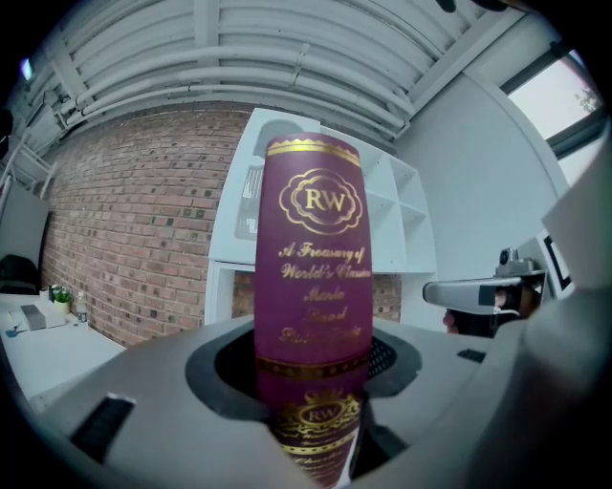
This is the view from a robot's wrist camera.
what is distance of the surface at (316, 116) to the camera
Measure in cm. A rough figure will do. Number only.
103
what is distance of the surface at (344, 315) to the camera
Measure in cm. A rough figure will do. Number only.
6
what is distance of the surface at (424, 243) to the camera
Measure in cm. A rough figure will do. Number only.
69
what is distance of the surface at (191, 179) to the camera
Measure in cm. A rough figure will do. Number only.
64
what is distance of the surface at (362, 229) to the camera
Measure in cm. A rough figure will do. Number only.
7
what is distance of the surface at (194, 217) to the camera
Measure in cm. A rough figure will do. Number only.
62
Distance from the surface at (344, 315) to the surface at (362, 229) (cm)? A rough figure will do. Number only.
4
